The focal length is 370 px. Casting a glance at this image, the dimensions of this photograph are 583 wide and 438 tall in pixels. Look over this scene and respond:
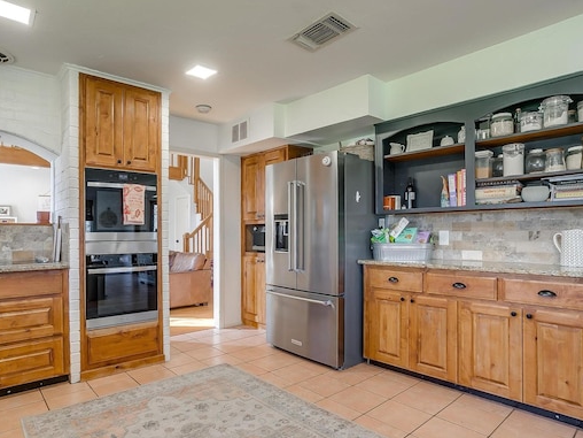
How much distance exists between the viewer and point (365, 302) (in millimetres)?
3540

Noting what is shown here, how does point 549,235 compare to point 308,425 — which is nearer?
point 308,425

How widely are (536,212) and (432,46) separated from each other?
4.99ft

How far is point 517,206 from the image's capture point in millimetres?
2883

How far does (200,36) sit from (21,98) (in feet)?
5.71

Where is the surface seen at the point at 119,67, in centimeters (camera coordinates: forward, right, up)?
(311, -147, 130)

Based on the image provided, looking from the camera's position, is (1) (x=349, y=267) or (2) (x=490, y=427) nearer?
(2) (x=490, y=427)

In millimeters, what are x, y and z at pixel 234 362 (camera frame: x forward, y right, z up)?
(3518, -549, -1374)

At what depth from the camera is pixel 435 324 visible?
3047 mm

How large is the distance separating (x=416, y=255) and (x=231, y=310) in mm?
2610

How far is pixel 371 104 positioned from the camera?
11.4 ft

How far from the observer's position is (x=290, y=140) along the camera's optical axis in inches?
171

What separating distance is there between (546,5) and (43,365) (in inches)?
173

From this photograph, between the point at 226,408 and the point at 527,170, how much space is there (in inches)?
112

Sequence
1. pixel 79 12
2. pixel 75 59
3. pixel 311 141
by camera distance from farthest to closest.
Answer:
pixel 311 141 → pixel 75 59 → pixel 79 12

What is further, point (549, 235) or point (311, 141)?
point (311, 141)

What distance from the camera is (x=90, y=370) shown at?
3.03 metres

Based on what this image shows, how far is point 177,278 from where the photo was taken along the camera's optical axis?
5.72m

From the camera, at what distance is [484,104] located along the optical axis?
3061 mm

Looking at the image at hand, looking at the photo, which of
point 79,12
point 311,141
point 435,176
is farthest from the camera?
point 311,141

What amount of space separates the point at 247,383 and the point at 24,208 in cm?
639

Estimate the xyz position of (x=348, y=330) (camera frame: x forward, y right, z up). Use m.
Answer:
(3.44, 0.51, -1.02)

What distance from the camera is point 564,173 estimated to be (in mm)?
2750
